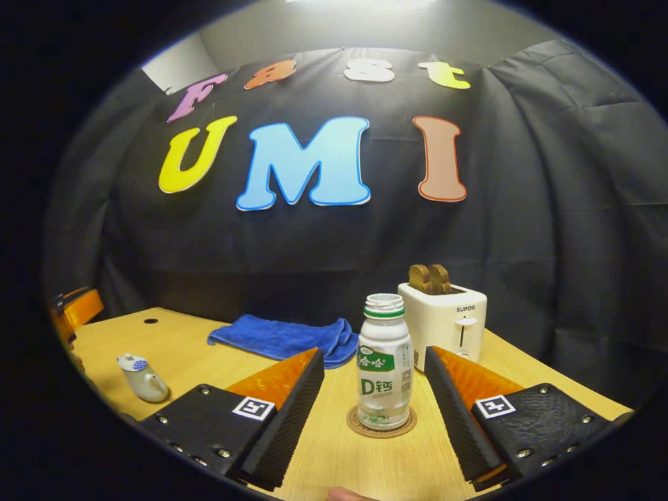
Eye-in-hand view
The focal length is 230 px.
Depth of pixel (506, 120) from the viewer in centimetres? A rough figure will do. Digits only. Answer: 46
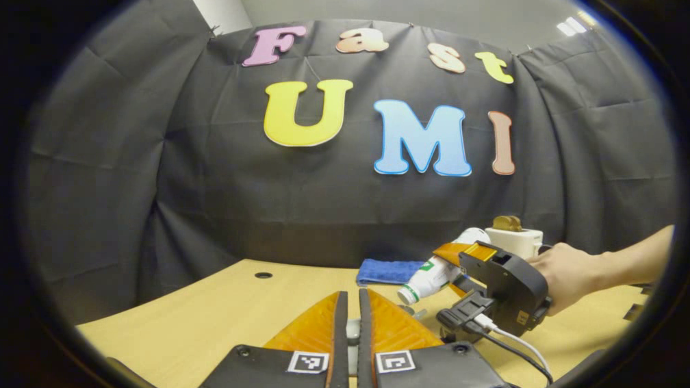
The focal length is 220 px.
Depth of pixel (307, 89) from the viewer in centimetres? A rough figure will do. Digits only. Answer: 80
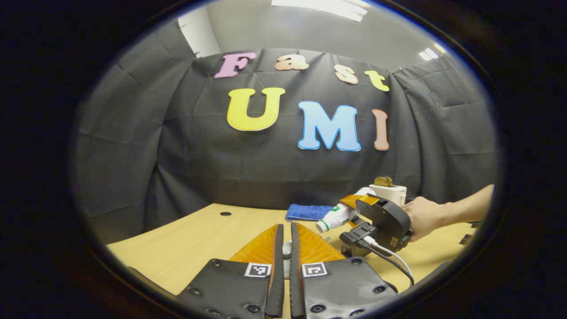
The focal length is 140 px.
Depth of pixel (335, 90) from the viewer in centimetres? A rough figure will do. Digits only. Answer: 79
